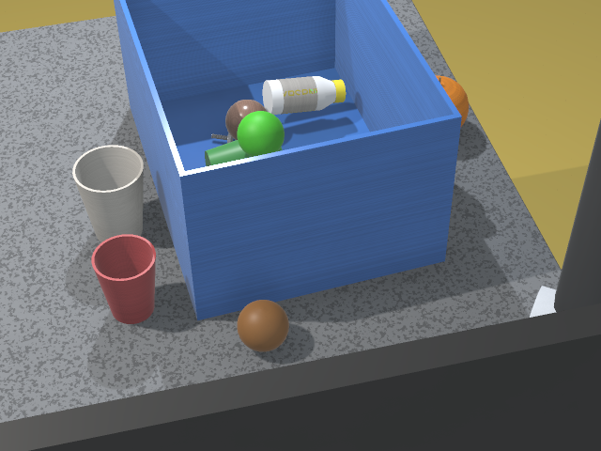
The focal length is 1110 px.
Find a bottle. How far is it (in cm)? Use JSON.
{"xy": [301, 94], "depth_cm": 142.5}
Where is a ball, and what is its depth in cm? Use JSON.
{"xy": [260, 133], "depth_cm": 129.7}
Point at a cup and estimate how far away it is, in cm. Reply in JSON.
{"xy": [126, 263], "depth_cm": 124.9}
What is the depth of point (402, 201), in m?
1.21
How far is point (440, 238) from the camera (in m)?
1.28
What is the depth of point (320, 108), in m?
1.45
